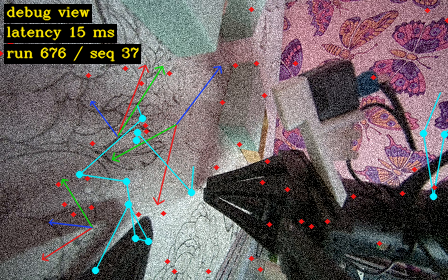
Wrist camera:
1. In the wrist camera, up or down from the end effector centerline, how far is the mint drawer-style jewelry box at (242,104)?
up: 3.3 cm
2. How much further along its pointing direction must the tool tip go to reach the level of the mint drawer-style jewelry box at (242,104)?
approximately 13.2 cm
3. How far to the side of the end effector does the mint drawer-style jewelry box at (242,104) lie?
right: 3.3 cm
